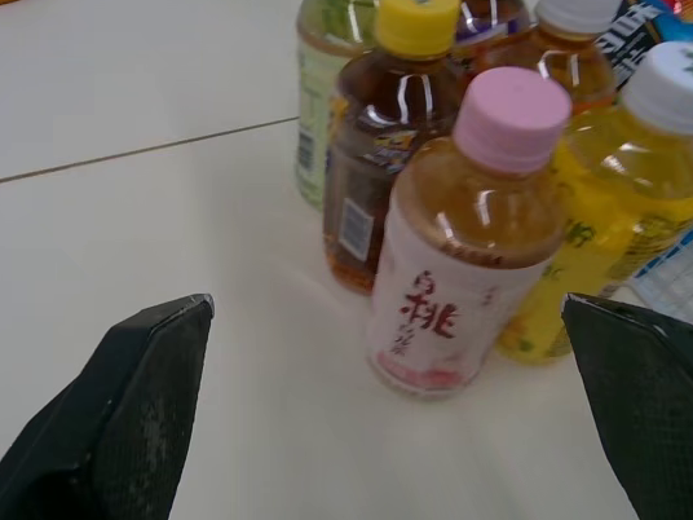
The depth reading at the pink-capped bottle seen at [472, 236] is 165 mm.
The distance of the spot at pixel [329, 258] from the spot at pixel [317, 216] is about 43 mm.
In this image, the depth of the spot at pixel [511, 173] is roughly 154 mm.
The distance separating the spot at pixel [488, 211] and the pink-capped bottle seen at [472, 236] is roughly 9 mm.
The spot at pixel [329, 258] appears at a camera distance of 287 mm.
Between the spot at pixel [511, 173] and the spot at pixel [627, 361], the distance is 85 mm.
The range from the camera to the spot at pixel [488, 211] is 163 mm.
